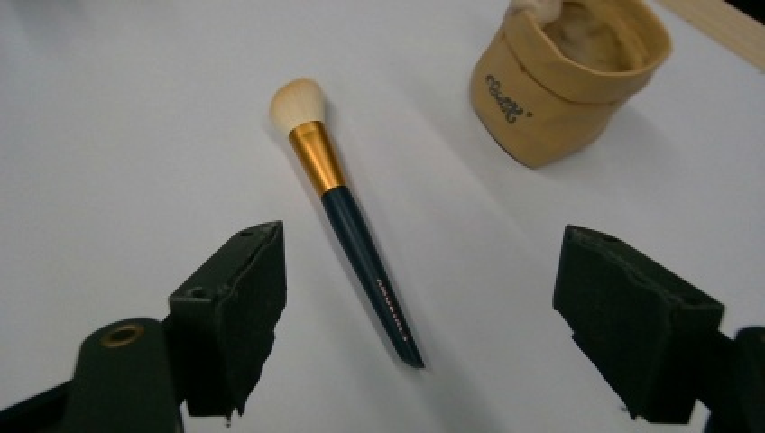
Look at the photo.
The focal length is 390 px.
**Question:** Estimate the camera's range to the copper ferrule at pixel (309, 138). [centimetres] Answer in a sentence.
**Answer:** The copper ferrule at pixel (309, 138) lies at roughly 22.0 centimetres from the camera.

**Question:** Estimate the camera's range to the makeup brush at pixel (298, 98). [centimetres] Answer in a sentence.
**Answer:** The makeup brush at pixel (298, 98) lies at roughly 22.6 centimetres from the camera.

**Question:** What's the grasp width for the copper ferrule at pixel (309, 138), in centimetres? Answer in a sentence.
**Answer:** To fit around the copper ferrule at pixel (309, 138), the fingers should spread 1.9 centimetres.

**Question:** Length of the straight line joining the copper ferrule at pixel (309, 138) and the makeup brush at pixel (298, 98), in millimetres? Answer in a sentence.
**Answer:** The makeup brush at pixel (298, 98) lies at a distance from the copper ferrule at pixel (309, 138) of about 26 millimetres.

